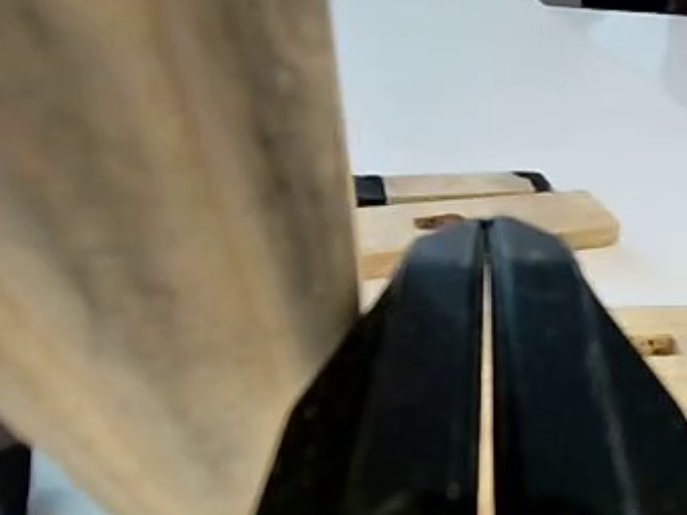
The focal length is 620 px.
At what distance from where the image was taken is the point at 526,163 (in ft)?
1.39

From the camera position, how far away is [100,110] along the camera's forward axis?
0.07 meters

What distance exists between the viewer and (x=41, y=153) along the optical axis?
0.243 ft

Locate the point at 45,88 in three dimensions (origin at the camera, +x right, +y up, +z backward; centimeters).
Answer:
(-3.0, 1.8, -7.0)

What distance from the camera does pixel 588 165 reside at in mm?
428

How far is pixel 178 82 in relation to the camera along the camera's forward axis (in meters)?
0.07

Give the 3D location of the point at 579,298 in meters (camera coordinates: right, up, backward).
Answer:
(0.029, -0.005, -0.072)

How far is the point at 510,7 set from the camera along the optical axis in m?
0.73

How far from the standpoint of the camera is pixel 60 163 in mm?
75

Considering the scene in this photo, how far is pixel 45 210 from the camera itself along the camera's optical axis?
7.8 cm

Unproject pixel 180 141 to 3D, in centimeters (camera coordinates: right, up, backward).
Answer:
(-1.9, 1.4, -7.7)

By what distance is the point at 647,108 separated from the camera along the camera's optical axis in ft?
1.71
